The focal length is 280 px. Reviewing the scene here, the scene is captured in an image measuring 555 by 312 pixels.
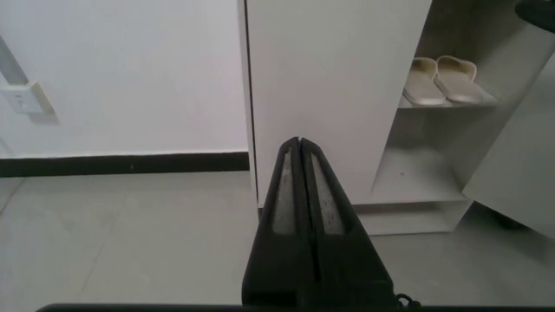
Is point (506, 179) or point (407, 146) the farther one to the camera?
point (407, 146)

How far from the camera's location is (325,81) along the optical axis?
406 millimetres

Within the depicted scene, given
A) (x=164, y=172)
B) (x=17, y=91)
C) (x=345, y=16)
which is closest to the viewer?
(x=345, y=16)

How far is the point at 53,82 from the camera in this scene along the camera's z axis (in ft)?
2.137

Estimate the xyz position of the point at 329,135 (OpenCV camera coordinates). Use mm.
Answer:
(87, -41, 472)

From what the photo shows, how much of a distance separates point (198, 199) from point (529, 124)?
2.336ft

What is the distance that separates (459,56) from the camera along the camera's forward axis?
61.8 cm

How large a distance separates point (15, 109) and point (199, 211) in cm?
49.1

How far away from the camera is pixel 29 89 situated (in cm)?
63.5

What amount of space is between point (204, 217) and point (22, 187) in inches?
21.23

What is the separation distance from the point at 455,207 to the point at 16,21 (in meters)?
1.004

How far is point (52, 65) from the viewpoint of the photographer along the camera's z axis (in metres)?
0.626

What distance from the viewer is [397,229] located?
688 millimetres

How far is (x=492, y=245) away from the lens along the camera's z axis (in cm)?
68.4

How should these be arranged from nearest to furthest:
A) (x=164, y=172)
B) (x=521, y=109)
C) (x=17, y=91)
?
(x=521, y=109) → (x=17, y=91) → (x=164, y=172)

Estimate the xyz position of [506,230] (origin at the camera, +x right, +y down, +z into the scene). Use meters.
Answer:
(0.580, 0.176, 0.717)

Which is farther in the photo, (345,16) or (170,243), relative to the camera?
(170,243)

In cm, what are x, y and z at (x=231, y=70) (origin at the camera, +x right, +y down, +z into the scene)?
(-10.4, -20.6, 65.4)

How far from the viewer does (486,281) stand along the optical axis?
62.2 centimetres

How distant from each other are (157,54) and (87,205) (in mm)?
444

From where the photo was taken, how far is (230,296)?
1.925ft

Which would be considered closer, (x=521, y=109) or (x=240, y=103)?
(x=521, y=109)

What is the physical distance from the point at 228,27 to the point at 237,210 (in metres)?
0.432
